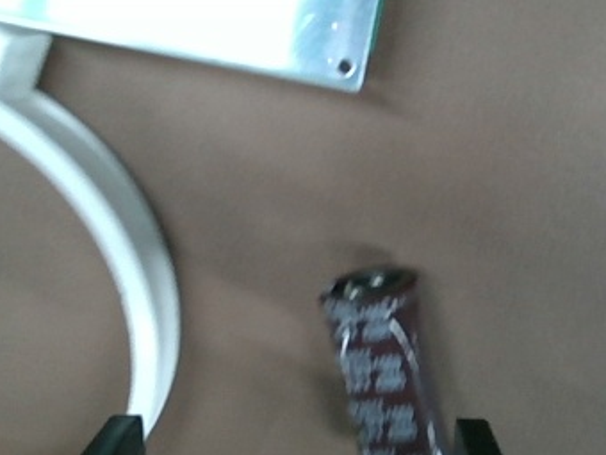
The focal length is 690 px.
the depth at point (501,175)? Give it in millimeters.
204 millimetres
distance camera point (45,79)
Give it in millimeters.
211 millimetres
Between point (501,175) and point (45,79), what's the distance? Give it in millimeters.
141 millimetres
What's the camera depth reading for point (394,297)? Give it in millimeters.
199 millimetres
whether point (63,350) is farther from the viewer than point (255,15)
yes
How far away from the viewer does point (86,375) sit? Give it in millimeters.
236 millimetres
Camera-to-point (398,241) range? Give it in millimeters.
213 millimetres
